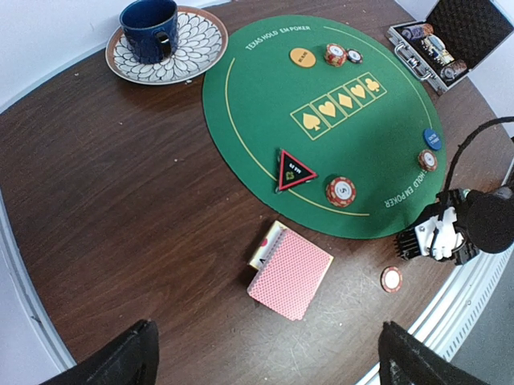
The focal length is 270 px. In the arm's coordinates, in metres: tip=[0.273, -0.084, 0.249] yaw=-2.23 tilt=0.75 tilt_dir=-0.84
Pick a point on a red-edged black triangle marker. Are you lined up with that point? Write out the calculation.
Red-edged black triangle marker: pixel (295, 172)
Where the gripper would land if lowered straight down: (233, 301)
Gap right in the image: about 0.077 m
Gap up in the image: about 0.173 m
Image right, in the arm's axes = (cos(yaw), sin(yaw)) = (cos(-2.23), sin(-2.23)) = (-0.612, -0.790)
Image up, in the arm's axes = (-sin(yaw), cos(yaw)) = (0.790, -0.612)
Move = gap right * image right + gap up * image up = 0.077 * (-0.612, -0.790) + 0.173 * (0.790, -0.612) = (0.090, -0.167) m
New position = tip + move = (0.273, -0.084) + (0.090, -0.167) = (0.363, -0.251) m
Distance to move = sqrt(0.090^2 + (-0.167)^2) = 0.190 m
Lined up (within 0.02 m)? 0.190 >= 0.02, so no
